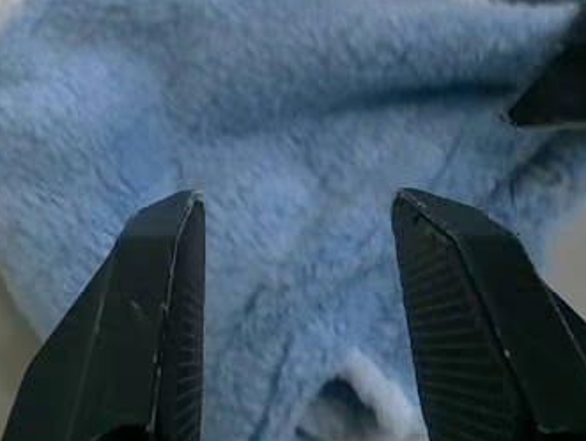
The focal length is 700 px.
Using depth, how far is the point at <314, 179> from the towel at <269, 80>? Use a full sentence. Measured in 3D, the distance from the point at <314, 179> to the towel at <269, 80> is 2.6cm.
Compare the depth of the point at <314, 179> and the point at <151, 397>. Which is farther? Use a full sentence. In this photo, of the point at <314, 179> and the point at <151, 397>, the more distant one is the point at <314, 179>.
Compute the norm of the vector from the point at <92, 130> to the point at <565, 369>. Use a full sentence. The estimated distance from the point at <565, 369> to the point at <92, 130> is 11.3cm.
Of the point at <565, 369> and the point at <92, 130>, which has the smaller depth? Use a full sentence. Between the point at <565, 369> and the point at <92, 130>, the one closer to the camera is the point at <565, 369>.
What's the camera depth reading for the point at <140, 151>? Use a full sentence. The point at <140, 151> appears at a camera distance of 15.5cm.
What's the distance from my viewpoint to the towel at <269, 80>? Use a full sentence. From the viewpoint of this photo, the towel at <269, 80> is 15.4cm away.
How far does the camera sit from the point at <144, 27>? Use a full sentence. The point at <144, 27> has a depth from the camera of 15.7cm.
